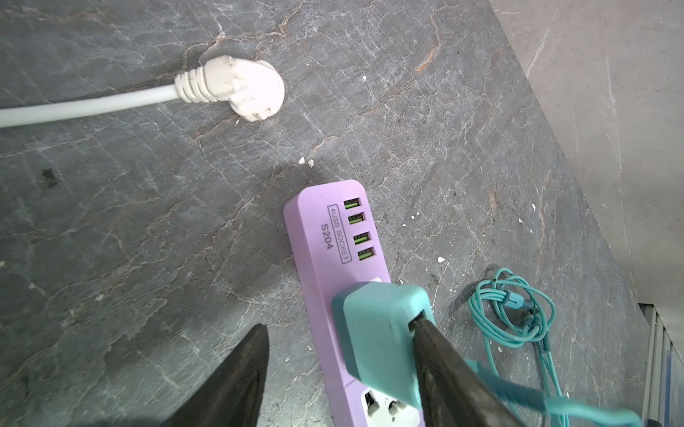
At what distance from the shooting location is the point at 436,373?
0.069m

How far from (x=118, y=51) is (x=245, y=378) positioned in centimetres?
17.9

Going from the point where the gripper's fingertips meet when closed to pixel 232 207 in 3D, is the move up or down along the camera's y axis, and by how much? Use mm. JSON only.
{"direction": "up", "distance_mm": 47}

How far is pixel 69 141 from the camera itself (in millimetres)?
120

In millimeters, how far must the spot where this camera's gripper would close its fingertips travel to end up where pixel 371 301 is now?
22

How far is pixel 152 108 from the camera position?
141mm

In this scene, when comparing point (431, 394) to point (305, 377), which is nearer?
point (431, 394)

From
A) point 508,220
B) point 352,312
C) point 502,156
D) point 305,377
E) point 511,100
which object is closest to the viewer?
point 352,312

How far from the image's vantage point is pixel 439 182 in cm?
24.8

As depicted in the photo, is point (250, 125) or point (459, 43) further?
point (459, 43)

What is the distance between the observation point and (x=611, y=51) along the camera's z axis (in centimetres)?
38.6

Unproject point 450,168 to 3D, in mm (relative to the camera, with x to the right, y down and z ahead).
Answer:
(118, -34, 262)

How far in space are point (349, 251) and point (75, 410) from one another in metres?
0.138

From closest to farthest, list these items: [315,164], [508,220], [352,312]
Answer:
[352,312]
[315,164]
[508,220]

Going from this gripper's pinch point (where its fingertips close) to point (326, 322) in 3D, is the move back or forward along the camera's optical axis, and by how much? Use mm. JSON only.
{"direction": "forward", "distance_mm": 38}

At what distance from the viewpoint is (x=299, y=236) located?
144 millimetres

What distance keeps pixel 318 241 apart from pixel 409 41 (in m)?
0.261

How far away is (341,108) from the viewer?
0.685 feet

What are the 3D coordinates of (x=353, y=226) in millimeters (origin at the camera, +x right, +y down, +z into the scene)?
(7, 14, 154)

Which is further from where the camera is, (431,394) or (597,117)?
(597,117)

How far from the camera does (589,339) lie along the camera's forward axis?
32.0 cm

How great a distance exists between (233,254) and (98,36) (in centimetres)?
13.9

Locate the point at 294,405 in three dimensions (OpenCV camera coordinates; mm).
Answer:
(-28, 113, 141)

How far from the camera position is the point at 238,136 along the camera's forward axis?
0.161m

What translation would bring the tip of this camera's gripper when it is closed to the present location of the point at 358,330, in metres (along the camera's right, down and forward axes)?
(0.008, 0.006, 0.020)

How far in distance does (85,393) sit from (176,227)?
0.073m

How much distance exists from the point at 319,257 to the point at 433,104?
0.224 metres
